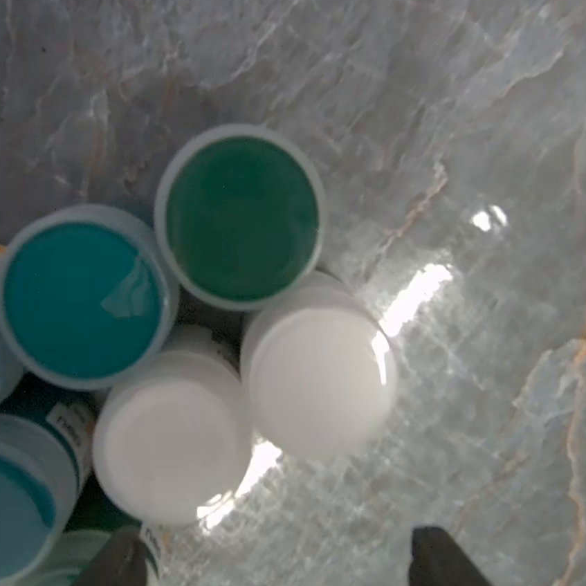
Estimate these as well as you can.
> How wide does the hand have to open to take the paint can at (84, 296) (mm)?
About 33 millimetres.
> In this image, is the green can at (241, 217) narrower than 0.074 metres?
yes
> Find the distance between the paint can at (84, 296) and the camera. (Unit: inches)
Close to 3.5 inches.
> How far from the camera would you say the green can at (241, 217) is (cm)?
It's 8.8 centimetres away.
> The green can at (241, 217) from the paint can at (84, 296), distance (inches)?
Roughly 1.3 inches.
